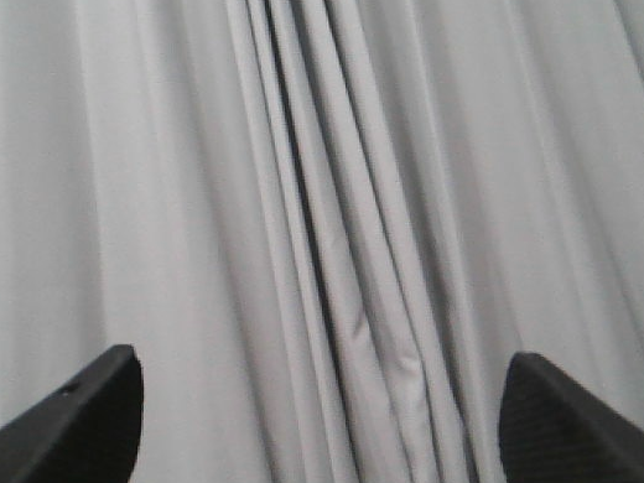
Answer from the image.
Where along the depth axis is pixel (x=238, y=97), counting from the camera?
32.1 inches.

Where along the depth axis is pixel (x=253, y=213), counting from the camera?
31.5 inches.

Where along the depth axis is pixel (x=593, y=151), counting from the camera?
35.7 inches.

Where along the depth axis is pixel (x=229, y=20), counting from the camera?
31.5 inches.

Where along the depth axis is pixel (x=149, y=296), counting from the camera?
30.6 inches.

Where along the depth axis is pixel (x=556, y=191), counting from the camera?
33.4 inches.

